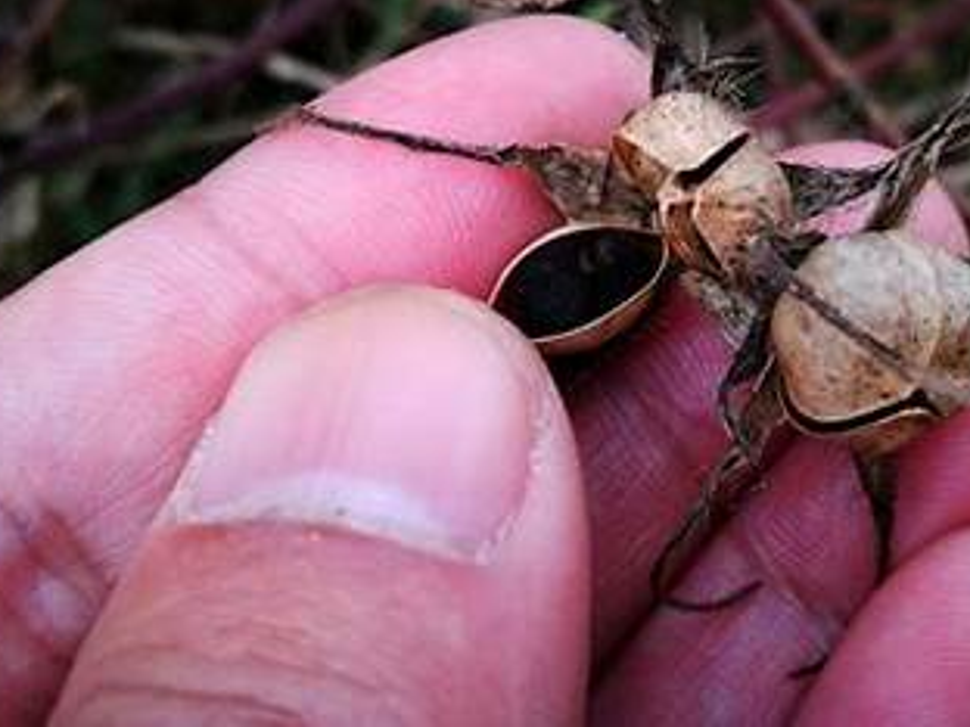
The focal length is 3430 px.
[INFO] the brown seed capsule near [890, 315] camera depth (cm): 16.0
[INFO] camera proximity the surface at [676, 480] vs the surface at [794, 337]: surface at [794, 337]
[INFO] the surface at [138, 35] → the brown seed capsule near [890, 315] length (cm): 8.9
